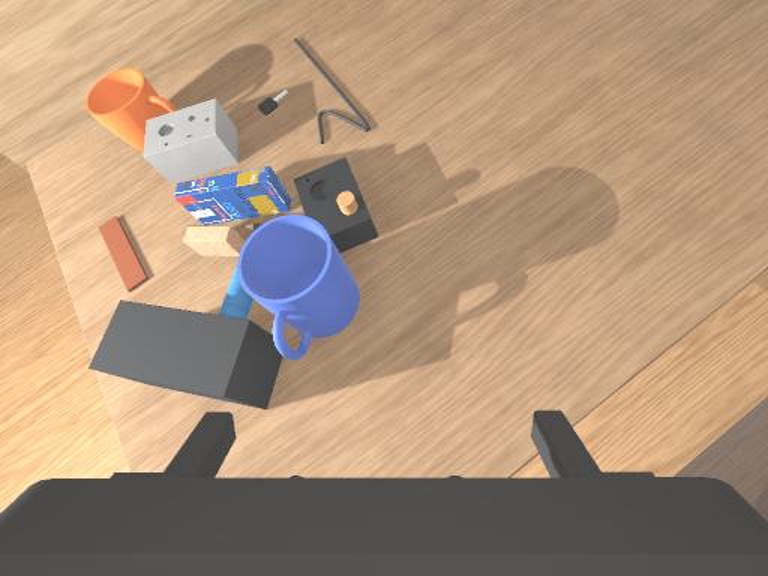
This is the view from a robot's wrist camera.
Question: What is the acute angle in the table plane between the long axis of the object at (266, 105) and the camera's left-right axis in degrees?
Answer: Around 42 deg

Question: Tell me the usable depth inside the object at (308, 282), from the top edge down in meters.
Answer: Around 0.101 metres

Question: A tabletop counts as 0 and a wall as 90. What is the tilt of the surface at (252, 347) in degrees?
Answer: Around 90 deg

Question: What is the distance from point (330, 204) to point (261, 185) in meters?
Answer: Around 0.085 metres

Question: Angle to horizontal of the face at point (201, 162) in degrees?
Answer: Around 90 deg

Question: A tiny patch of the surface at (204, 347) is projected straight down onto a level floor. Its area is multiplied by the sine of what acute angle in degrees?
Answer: Around 90 deg

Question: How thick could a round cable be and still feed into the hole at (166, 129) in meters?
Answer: Around 0.023 metres

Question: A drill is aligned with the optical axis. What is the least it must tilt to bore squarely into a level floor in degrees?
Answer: Around 26 deg

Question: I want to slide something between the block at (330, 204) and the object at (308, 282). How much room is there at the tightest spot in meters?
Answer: Around 0.009 metres

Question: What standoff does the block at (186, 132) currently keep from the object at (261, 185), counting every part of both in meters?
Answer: Around 0.068 metres

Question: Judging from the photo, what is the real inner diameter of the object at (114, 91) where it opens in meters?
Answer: Around 0.082 metres

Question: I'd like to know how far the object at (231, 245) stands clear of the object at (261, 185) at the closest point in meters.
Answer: Around 0.025 metres

